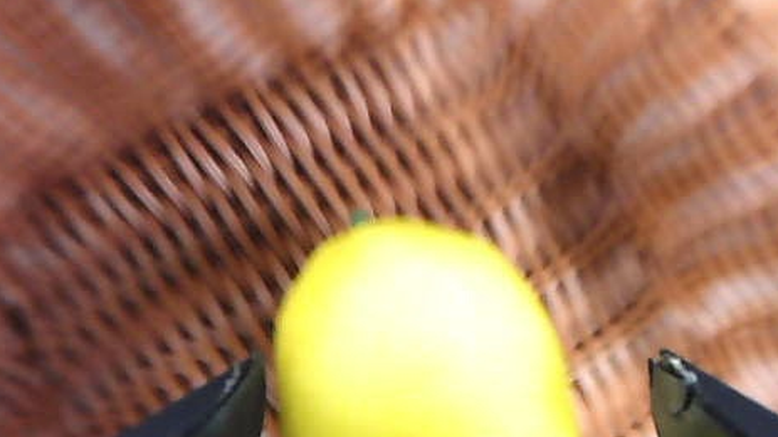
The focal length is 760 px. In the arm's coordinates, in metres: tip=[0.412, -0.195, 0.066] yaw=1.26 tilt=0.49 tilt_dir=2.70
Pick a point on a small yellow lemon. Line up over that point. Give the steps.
Small yellow lemon: pixel (429, 427)
Spot straight below the gripper: (461, 378)
Error right in the picture ≈ -0.006 m
Error up in the picture ≈ -0.007 m
Picture right, in the arm's axes = (cos(yaw), sin(yaw)) = (cos(1.26), sin(1.26)) = (0.306, 0.952)
Picture up, in the arm's axes = (-sin(yaw), cos(yaw)) = (-0.952, 0.306)
Move = error right * picture right + error up * picture up = -0.006 * (0.306, 0.952) + (-0.007) * (-0.952, 0.306) = (0.005, -0.008) m
New position = tip + move = (0.412, -0.195) + (0.005, -0.008) = (0.417, -0.203) m
Length of the move = sqrt(0.005^2 + (-0.008)^2) = 0.009 m
Lined up to begin with (within 0.02 m)? 0.009 < 0.02, so yes
